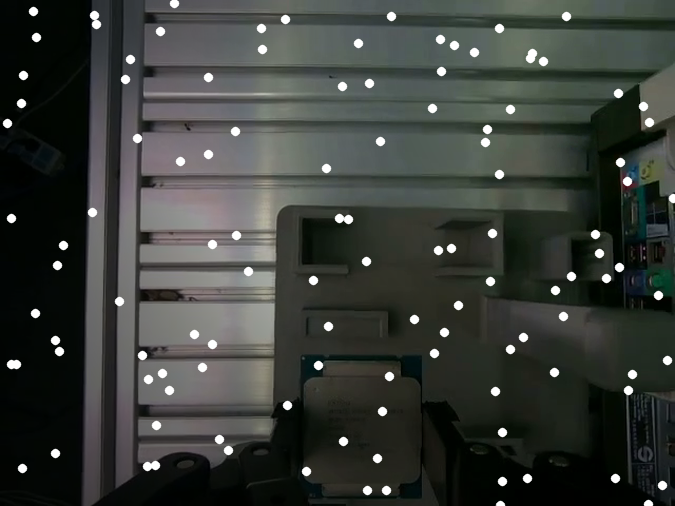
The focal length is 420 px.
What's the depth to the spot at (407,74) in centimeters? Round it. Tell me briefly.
Roughly 30 centimeters from the viewpoint.

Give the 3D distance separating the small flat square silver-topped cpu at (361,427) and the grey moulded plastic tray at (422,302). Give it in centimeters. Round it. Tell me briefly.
Best guess: 15 centimeters.

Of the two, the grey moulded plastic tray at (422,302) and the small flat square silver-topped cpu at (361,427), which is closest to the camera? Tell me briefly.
the small flat square silver-topped cpu

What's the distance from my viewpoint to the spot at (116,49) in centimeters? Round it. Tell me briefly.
It's 30 centimeters away.

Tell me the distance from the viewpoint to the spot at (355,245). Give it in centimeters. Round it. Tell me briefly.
Somewhere near 29 centimeters.

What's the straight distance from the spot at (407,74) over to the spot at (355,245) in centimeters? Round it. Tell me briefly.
I get 13 centimeters.

